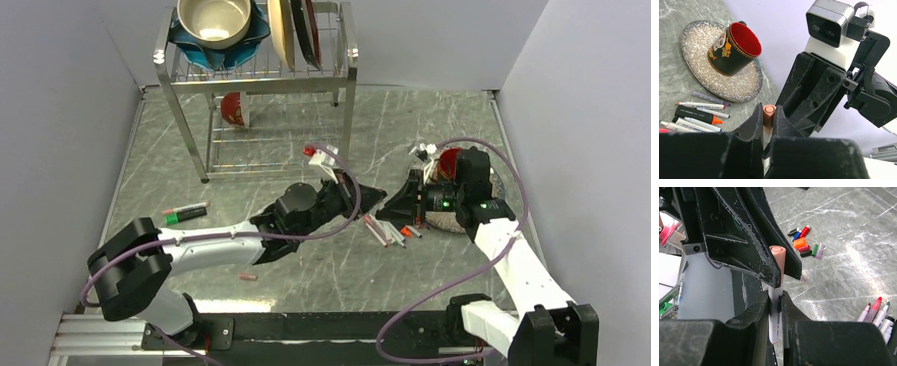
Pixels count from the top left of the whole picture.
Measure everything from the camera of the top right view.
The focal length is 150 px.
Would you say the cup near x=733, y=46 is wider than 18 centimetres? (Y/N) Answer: N.
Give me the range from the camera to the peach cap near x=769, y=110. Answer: Roughly 12.3 centimetres.
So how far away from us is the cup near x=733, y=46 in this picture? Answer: Roughly 34.3 centimetres.
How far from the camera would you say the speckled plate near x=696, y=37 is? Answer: Roughly 39.6 centimetres.
